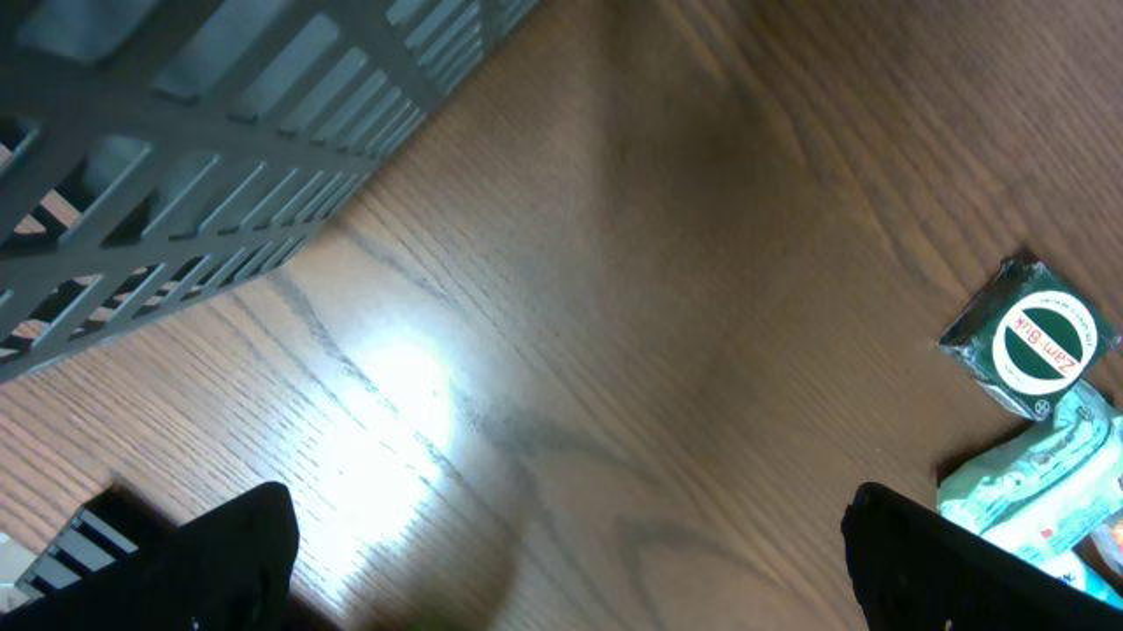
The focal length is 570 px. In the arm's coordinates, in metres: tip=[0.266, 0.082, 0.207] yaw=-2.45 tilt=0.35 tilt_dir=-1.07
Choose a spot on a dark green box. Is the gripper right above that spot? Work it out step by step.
Dark green box: pixel (1027, 335)
Going straight down, the gripper lands at: (537, 333)
Offset right in the picture ≈ 0.257 m
Offset up in the picture ≈ 0.001 m
Picture right, in the arm's axes = (cos(yaw), sin(yaw)) = (cos(-2.45), sin(-2.45)) = (-0.770, -0.638)
Picture up, in the arm's axes = (-sin(yaw), cos(yaw)) = (0.638, -0.770)
Move = offset right × picture right + offset up × picture up = 0.257 × (-0.770, -0.638) + 0.001 × (0.638, -0.770) = (-0.197, -0.165) m
Target = tip + move = (0.266, 0.082) + (-0.197, -0.165) = (0.069, -0.083) m
Distance to move = √((-0.197)² + (-0.165)²) = 0.257 m
Lined up (within 0.02 m)? 0.257 ≥ 0.02, so no
